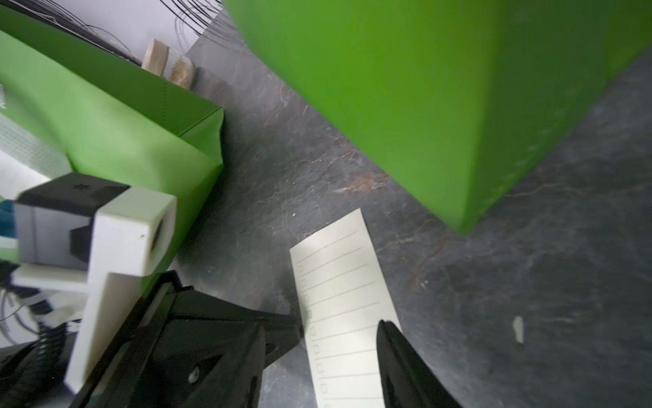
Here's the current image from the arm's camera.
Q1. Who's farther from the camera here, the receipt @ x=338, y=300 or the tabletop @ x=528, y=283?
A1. The receipt.

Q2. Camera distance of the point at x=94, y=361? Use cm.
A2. 10.8 centimetres.

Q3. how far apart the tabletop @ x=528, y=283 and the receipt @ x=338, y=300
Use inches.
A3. 3.7 inches.

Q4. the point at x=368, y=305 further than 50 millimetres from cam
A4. Yes.

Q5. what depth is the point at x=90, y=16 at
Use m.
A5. 0.536 metres.

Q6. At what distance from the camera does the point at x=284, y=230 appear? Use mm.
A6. 192 millimetres.

